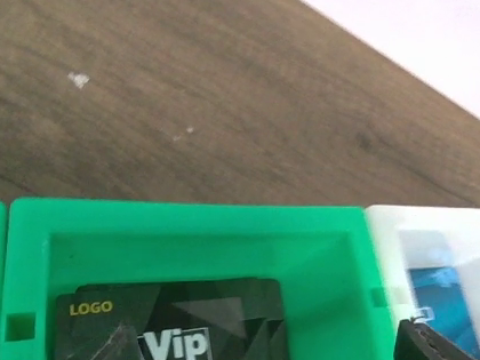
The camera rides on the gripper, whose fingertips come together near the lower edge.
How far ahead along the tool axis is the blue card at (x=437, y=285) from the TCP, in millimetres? ~132 mm
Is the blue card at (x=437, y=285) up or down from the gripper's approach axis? down
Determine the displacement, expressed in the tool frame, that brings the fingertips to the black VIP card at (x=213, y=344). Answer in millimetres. left: 22 mm, down: 64 mm, forward: 68 mm
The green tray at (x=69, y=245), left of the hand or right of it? left
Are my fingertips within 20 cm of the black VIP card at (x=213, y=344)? yes
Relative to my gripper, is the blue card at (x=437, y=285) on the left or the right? right
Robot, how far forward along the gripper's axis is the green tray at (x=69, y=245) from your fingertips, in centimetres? ~4.2 cm
